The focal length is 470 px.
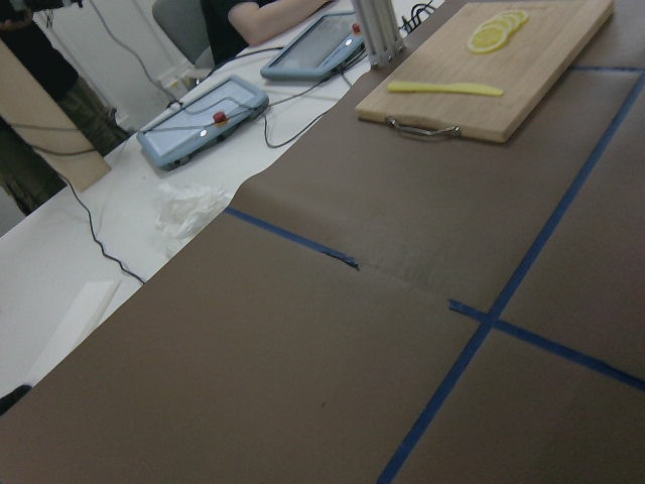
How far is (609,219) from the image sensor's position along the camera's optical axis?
438 mm

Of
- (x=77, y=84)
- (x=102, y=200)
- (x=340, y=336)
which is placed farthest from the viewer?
(x=77, y=84)

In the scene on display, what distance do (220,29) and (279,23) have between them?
11.35 inches

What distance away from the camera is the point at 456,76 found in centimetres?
65.8

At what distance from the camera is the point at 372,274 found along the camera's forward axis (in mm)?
491

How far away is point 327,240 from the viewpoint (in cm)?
55.0

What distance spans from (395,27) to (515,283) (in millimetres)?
523

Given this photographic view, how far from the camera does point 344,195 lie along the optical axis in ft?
1.950

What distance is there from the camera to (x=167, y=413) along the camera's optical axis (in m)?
0.460

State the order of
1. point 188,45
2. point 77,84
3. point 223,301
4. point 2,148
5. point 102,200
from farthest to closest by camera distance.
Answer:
point 188,45 > point 77,84 > point 2,148 > point 102,200 > point 223,301

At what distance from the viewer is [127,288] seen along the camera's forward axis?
788mm

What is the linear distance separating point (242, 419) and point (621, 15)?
72.6cm

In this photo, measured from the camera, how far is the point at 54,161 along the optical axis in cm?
104.2

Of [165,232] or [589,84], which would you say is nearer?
[589,84]

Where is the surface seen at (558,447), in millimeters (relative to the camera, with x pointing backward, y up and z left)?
(-328, -142, -165)

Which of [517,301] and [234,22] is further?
[234,22]

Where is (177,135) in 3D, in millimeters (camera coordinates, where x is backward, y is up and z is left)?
(-1066, 248, 330)

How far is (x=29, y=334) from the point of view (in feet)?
2.612

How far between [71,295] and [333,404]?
62.4 cm

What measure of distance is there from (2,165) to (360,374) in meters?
1.327

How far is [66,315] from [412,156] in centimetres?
62.3

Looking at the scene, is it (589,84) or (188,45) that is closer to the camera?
(589,84)

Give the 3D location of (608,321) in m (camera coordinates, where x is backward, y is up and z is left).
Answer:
(-0.374, -0.061, -0.228)
